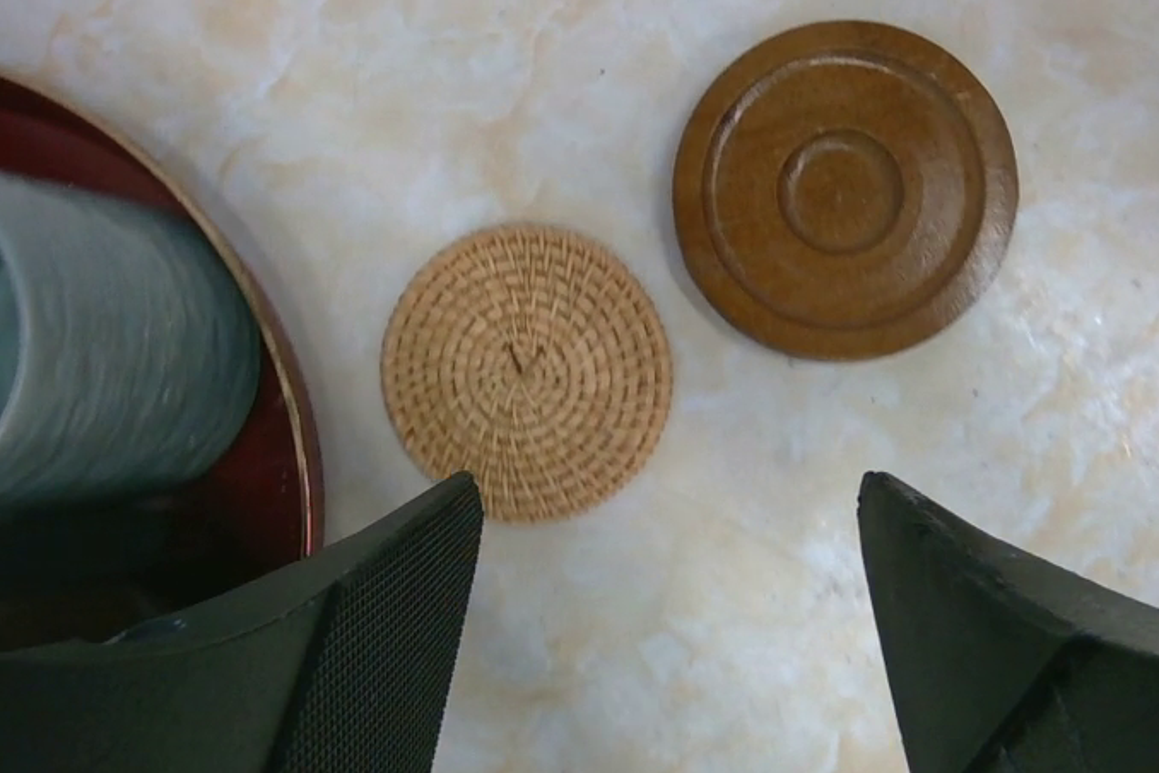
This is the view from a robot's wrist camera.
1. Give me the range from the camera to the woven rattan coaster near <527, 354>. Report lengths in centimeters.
25.1
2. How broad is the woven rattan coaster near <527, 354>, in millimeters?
97
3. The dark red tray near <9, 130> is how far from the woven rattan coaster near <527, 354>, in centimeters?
19.1
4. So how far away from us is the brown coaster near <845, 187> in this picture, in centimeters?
24.0
